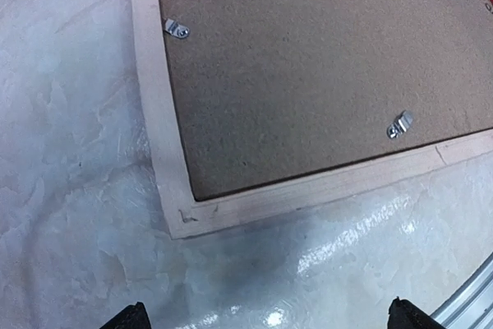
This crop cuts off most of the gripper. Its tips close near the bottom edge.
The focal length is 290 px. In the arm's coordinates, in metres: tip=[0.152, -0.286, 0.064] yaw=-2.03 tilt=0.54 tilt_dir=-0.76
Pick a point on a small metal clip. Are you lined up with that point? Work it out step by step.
Small metal clip: pixel (403, 122)
Where the gripper would land: (247, 278)
Offset right in the picture ~ 0.096 m
Offset up in the picture ~ 0.086 m
Picture right, in the arm's axes = (cos(yaw), sin(yaw)) = (cos(-2.03), sin(-2.03)) = (-0.443, -0.896)
Picture up, in the arm's axes = (-sin(yaw), cos(yaw)) = (0.896, -0.443)
Move = offset right * picture right + offset up * picture up = 0.096 * (-0.443, -0.896) + 0.086 * (0.896, -0.443) = (0.035, -0.124) m
Target = tip + move = (0.152, -0.286) + (0.035, -0.124) = (0.187, -0.410) m
Length of the move = sqrt(0.035**2 + (-0.124)**2) = 0.129 m
Lined up (within 0.02 m)? 0.129 >= 0.02, so no
